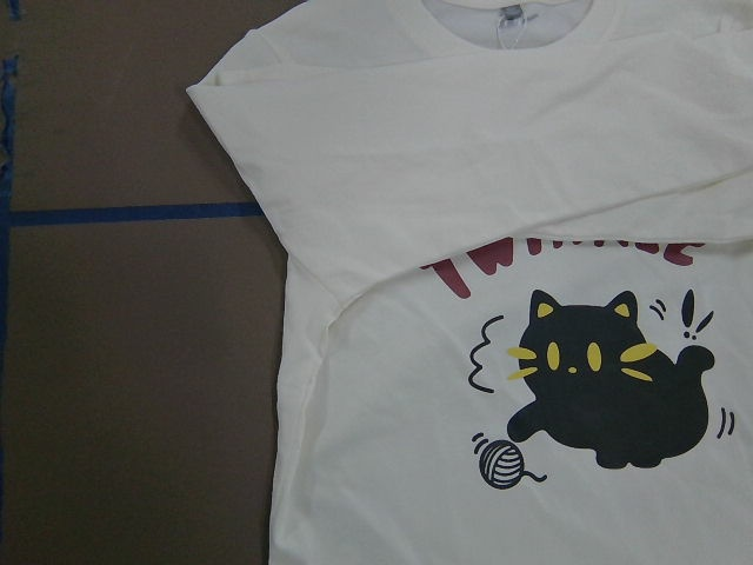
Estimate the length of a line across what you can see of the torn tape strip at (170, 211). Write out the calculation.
Physical size ~ 16.0 cm
Edge pixels: (9, 219), (260, 208)
Apparent size = sqrt((260 - 9)**2 + (219 - 208)**2) = 251 px
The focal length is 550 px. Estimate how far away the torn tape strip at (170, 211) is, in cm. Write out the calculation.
Depth = focal length * physical size / apparent size = 550 * 16.0 / 251 = 35.1 cm
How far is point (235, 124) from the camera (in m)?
0.38
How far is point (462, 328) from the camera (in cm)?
37.4
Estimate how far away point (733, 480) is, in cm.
38.4
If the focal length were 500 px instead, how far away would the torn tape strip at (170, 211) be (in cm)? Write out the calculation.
Depth = focal length * physical size / apparent size = 500 * 16.0 / 251 = 31.9 cm
